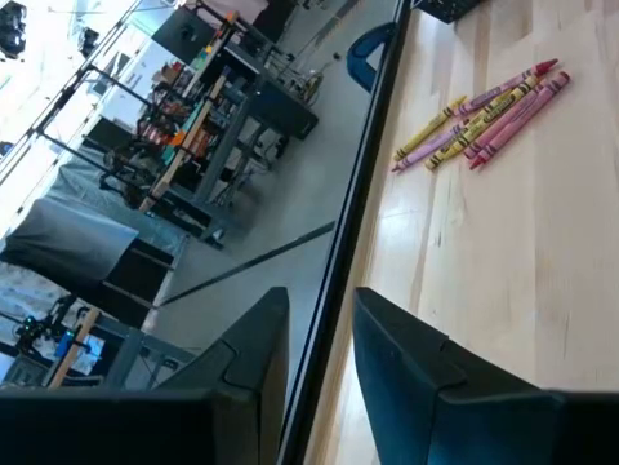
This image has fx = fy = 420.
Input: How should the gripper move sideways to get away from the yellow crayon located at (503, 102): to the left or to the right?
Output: Left.
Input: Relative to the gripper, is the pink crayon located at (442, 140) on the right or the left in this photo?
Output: Right.
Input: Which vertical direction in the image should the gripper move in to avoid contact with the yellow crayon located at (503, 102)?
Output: Down.
